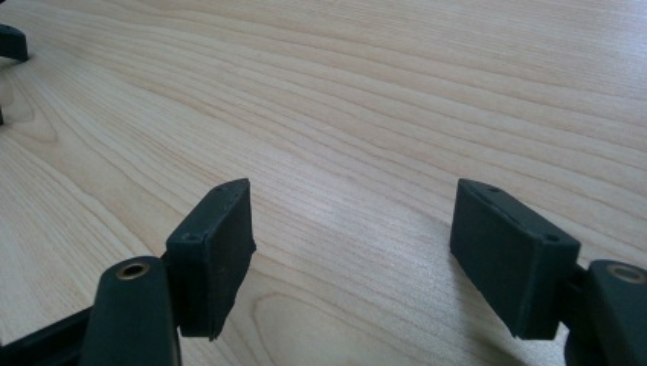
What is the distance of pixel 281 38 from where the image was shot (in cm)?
19.8

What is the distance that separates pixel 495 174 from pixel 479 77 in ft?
0.169

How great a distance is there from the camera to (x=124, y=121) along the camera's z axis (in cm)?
19.2

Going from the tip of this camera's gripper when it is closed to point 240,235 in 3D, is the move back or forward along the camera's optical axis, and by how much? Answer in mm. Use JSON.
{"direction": "back", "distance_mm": 27}

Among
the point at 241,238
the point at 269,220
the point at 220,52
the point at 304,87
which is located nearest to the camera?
the point at 241,238

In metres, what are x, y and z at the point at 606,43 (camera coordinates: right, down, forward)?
(0.119, -0.059, 0.139)

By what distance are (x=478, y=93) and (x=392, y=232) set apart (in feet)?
0.240

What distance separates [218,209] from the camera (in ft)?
0.255

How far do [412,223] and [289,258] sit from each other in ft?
0.150

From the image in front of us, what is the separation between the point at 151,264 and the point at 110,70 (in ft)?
0.724

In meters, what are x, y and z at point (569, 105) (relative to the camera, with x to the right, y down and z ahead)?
(0.095, -0.030, 0.127)

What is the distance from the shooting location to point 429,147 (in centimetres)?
13.2

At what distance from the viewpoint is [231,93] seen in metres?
0.181

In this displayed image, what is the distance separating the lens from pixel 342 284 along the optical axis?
0.111 metres

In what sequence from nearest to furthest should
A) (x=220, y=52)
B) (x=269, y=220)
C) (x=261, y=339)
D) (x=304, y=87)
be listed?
(x=261, y=339) < (x=269, y=220) < (x=304, y=87) < (x=220, y=52)

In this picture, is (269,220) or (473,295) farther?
(269,220)

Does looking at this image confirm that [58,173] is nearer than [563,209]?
No

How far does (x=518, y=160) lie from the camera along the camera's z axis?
119mm

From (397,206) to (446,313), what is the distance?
39 millimetres

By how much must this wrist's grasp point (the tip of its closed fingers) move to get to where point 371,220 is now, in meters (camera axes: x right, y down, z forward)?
(0.009, 0.007, 0.008)

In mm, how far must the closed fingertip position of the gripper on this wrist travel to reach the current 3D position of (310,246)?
23

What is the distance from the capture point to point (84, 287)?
0.444ft

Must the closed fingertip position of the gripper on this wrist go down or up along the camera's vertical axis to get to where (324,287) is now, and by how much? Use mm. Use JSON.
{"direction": "down", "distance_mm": 29}

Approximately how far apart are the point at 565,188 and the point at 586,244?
2.0 cm

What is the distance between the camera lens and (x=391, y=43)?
0.171m

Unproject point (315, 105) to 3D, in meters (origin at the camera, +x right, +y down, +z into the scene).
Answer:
(-0.004, -0.037, 0.160)
